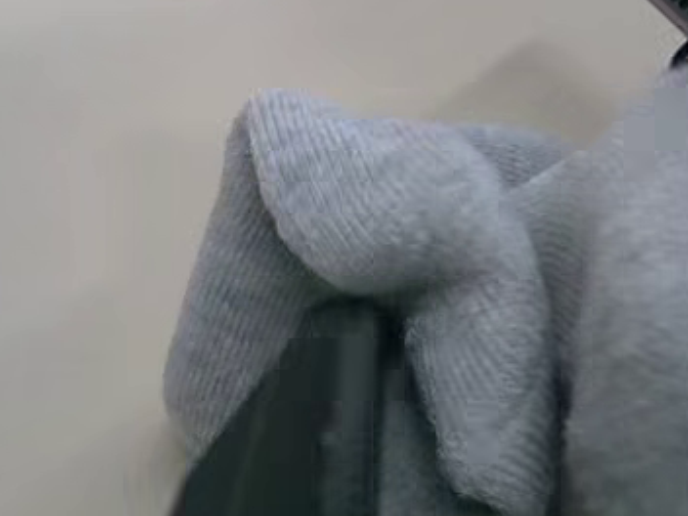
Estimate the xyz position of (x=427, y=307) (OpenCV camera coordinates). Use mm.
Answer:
(10, 6, 88)

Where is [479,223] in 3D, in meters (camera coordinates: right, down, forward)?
(0.015, -0.004, 0.086)

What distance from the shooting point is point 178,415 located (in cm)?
11.7

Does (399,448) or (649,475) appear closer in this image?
(649,475)

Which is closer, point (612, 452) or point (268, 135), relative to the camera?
point (612, 452)

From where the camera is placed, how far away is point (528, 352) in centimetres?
8.0

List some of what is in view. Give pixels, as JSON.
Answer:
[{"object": "bunched socks", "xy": [595, 423]}]

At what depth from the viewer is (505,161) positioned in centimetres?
10.9

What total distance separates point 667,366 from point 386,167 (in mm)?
41

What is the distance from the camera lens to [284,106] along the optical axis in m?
0.095

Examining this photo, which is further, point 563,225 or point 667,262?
point 563,225

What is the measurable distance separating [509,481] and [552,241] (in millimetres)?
27

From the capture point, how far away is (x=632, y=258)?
6.6 centimetres

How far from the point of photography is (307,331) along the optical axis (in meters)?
0.088

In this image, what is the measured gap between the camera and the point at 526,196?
0.309ft

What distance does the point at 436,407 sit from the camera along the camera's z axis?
0.278ft

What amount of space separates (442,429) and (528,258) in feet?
0.070
